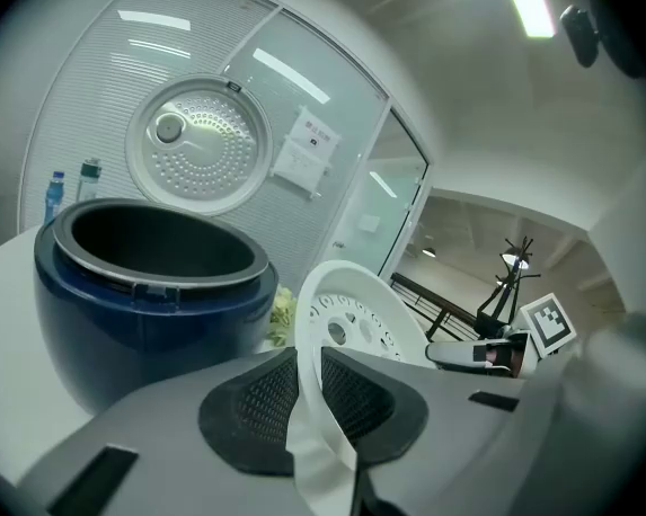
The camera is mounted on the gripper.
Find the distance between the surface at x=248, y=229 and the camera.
98.9 centimetres
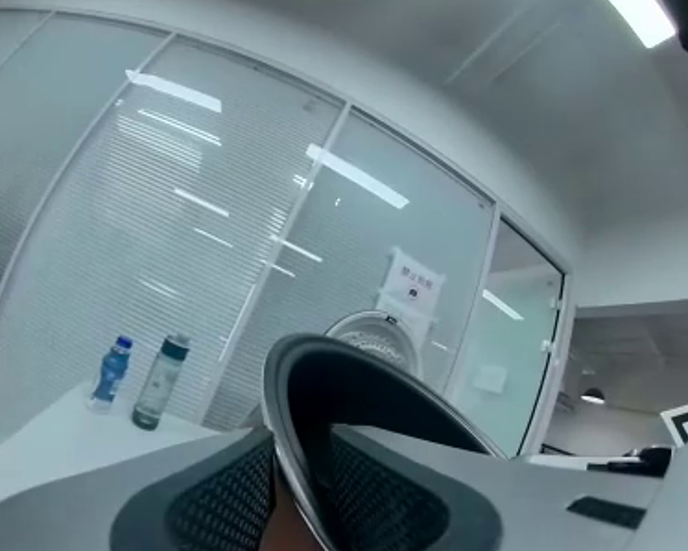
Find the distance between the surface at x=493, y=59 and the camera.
159.9 centimetres
